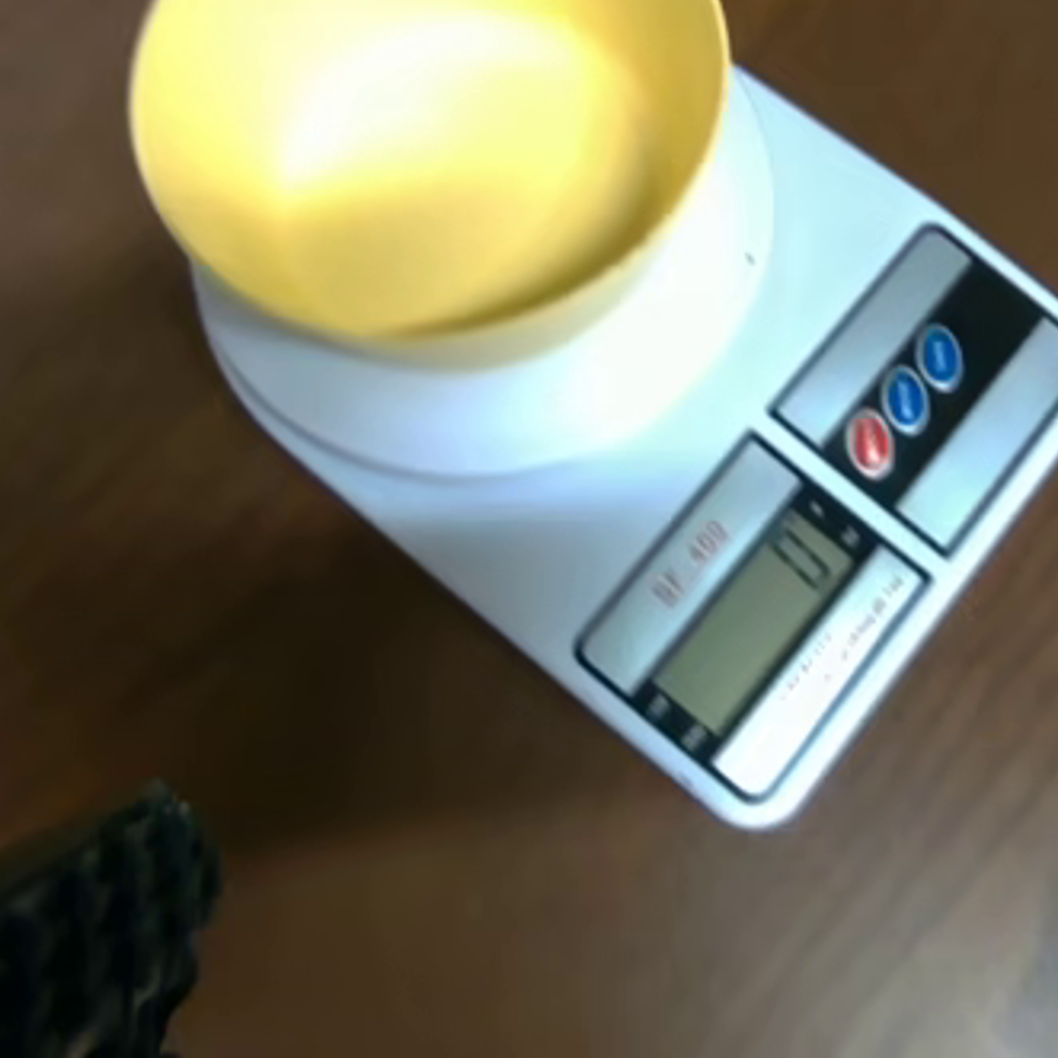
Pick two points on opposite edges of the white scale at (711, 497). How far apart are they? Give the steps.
Actual size ≈ 14.9 cm
Edges: (455, 591), (830, 134)
Size in the image = sqrt((830 - 455)^2 + (591 - 134)^2) = 591 px
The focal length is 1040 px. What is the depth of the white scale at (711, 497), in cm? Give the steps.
Depth = focal length * actual size / size in the image = 1040 * 14.9 / 591 = 26.2 cm
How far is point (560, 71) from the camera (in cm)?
25.1
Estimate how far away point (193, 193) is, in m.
0.207
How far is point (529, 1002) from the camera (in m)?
0.232
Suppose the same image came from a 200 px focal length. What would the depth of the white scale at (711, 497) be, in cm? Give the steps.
Depth = focal length * actual size / size in the image = 200 * 14.9 / 591 = 5.0 cm
